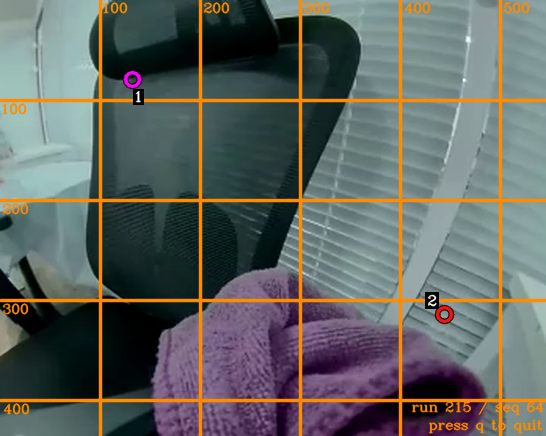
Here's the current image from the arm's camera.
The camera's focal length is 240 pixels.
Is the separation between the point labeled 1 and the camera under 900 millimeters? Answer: Yep.
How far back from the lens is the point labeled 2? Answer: 324 millimeters from the camera.
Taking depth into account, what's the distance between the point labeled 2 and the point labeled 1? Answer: Around 702 millimeters.
